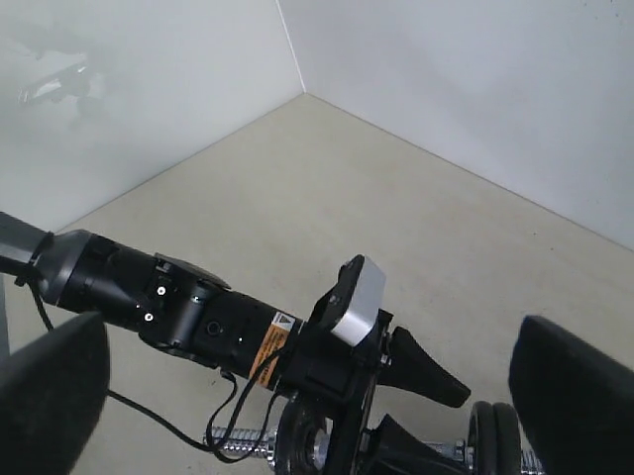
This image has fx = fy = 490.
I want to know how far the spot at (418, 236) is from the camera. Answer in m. Approx. 0.66 m
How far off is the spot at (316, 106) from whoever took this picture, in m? Approx. 1.03 m
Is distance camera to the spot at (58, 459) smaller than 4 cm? No
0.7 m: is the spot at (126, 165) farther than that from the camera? Yes
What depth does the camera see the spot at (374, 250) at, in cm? Approx. 67 cm
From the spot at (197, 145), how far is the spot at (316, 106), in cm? Approx. 26 cm
